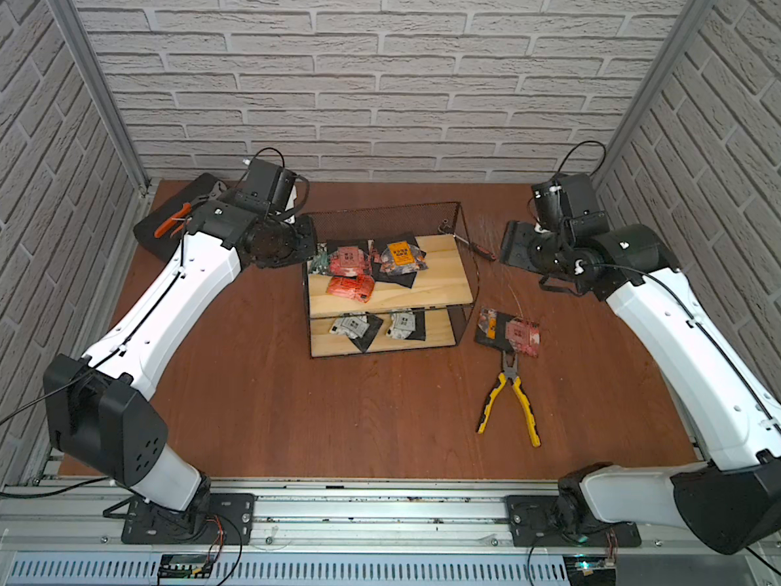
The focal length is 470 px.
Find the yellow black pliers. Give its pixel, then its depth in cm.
(509, 359), 92.3 cm
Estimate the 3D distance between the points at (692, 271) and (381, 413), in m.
0.66
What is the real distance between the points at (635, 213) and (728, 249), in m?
0.28
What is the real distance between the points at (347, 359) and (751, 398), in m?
0.63
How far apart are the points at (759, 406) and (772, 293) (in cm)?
45.5
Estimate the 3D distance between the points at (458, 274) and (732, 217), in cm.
48.1
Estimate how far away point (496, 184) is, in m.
1.24
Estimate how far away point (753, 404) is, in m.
0.42
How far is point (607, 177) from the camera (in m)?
1.21
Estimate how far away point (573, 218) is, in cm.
55.1
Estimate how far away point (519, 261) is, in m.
0.68
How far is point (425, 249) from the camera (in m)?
0.89
